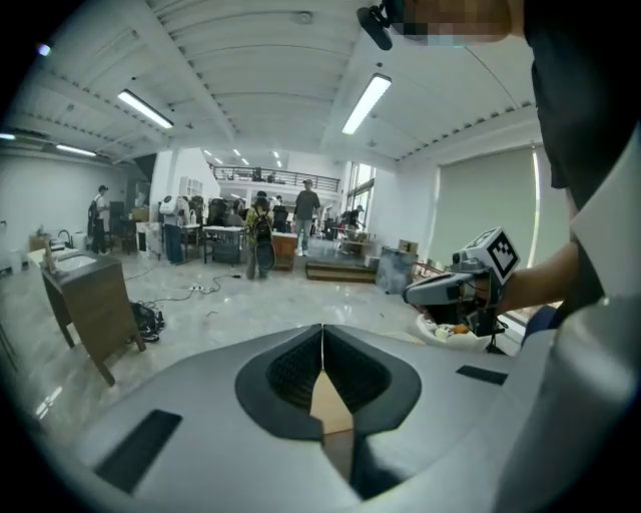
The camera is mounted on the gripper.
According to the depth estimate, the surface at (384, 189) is 3.86 m from the camera.
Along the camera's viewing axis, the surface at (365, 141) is 2.74 m out.
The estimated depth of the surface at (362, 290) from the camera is 2.77 m.
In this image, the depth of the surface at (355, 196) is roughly 4.74 m.
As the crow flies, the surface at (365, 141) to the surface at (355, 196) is 2.08 m.
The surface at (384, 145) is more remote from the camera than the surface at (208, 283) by 0.66 m.
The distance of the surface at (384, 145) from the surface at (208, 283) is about 4.27 m.
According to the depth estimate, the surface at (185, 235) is 2.61 m from the camera.
